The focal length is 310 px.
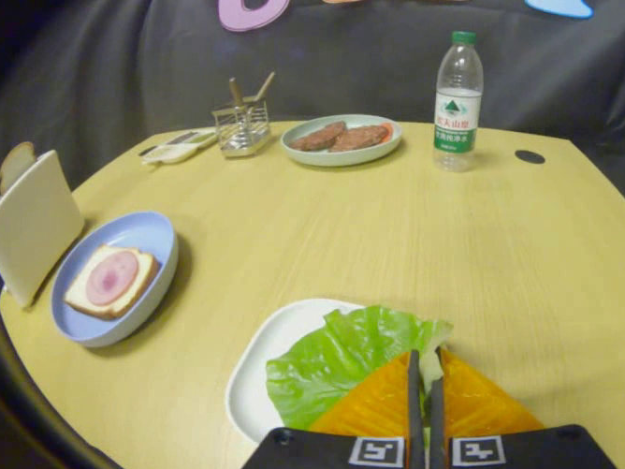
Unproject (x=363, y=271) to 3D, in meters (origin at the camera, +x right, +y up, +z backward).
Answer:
(0.047, -0.040, -0.284)

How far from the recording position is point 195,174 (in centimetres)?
54.9

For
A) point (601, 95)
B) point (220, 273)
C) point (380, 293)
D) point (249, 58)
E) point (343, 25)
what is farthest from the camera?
point (249, 58)

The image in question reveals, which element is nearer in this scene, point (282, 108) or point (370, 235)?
point (370, 235)

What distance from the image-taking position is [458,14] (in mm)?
484

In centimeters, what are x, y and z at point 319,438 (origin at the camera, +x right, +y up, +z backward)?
(-0.5, -6.7, -7.2)

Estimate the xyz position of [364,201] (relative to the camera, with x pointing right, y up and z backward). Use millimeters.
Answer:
(65, 47, -383)

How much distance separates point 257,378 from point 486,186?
0.38 m

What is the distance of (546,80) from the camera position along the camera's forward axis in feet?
1.52

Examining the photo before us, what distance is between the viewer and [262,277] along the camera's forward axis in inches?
12.03

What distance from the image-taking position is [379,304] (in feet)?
0.82

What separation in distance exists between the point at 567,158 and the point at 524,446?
23.44 inches

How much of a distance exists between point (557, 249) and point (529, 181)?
0.572ft

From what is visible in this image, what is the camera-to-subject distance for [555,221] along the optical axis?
0.28 meters

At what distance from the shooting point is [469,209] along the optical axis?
33.2cm

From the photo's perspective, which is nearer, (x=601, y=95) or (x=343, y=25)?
(x=601, y=95)

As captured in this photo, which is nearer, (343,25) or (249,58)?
(343,25)

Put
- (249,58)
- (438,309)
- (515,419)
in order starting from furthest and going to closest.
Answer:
1. (249,58)
2. (438,309)
3. (515,419)

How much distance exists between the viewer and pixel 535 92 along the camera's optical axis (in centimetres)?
49.4

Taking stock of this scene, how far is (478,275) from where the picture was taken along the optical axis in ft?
0.81

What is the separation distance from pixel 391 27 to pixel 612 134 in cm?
64.2

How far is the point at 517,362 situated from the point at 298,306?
0.593ft

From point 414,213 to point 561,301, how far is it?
0.657 ft
